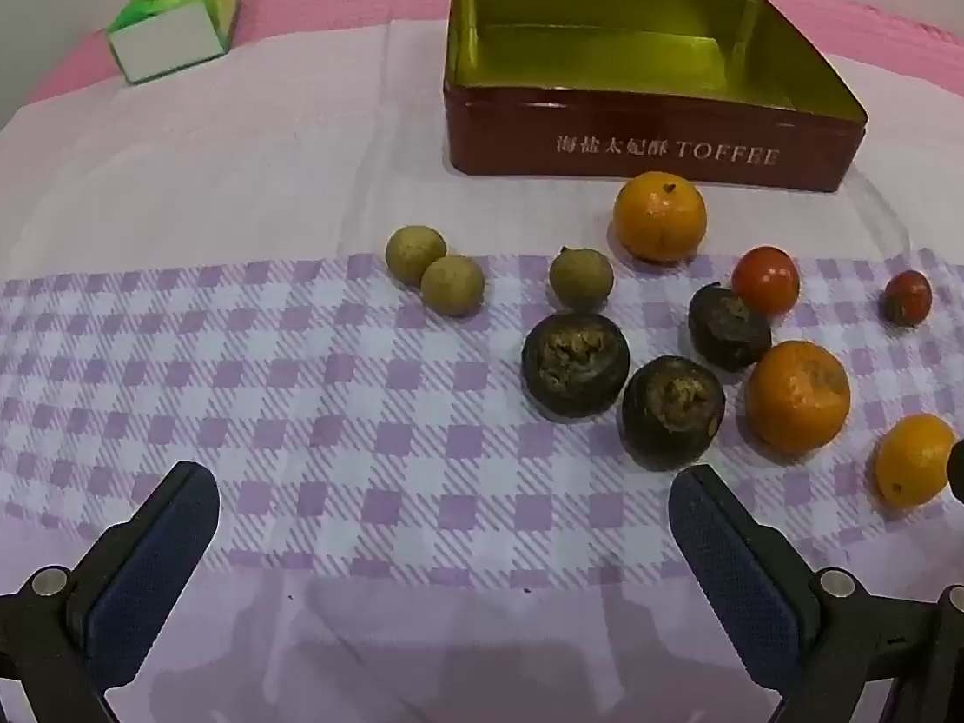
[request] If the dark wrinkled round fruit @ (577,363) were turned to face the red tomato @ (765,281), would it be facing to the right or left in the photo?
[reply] right
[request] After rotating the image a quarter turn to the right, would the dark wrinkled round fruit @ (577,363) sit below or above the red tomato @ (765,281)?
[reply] above
